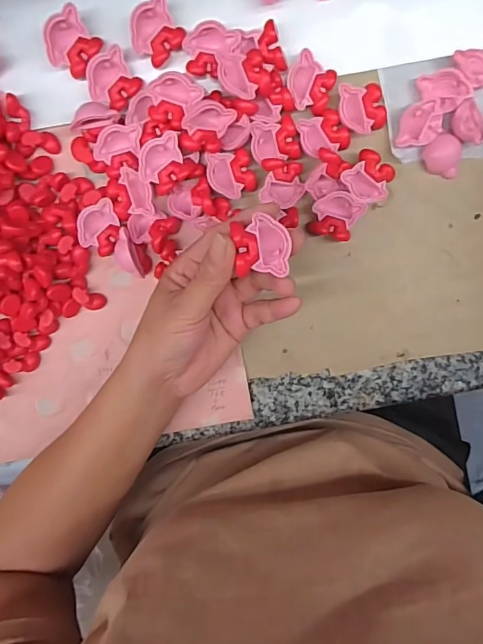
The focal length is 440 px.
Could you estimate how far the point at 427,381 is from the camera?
0.359m

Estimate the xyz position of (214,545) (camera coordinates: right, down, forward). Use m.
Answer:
(-0.016, 0.131, 0.257)

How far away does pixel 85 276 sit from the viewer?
1.123 feet

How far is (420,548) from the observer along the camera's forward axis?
9.58 inches

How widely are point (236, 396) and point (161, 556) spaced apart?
13.6 centimetres

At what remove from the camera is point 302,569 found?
9.71 inches

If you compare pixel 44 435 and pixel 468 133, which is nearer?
pixel 468 133

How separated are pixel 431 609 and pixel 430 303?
0.214m

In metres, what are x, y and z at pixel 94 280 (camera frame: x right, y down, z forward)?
(-0.117, -0.033, 0.347)

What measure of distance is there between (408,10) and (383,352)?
9.96 inches

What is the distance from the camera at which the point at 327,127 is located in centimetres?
31.9

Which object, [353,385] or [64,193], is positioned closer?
[64,193]

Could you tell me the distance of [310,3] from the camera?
0.309 metres

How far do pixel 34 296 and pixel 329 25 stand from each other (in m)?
0.291

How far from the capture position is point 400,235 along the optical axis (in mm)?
343

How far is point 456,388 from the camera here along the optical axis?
360 mm

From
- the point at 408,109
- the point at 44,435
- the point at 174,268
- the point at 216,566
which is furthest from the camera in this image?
the point at 44,435

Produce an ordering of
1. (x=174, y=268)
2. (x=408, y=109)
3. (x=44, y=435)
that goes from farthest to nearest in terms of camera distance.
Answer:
(x=44, y=435) > (x=408, y=109) > (x=174, y=268)

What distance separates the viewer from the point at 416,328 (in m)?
0.354

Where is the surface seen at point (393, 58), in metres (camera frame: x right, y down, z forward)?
(0.113, -0.196, 0.325)

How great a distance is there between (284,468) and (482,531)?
0.440 feet

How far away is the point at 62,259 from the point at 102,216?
0.046 metres
